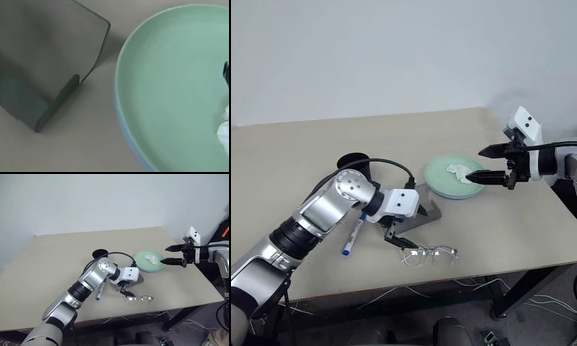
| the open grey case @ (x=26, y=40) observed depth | 28.5 centimetres |
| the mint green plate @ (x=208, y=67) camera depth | 30.8 centimetres |
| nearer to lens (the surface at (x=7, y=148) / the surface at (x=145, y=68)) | The surface at (x=7, y=148) |
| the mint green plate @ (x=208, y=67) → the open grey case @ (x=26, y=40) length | 15.6 centimetres |
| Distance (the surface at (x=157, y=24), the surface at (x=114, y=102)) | 8.1 centimetres |
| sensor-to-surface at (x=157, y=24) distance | 30.4 centimetres |
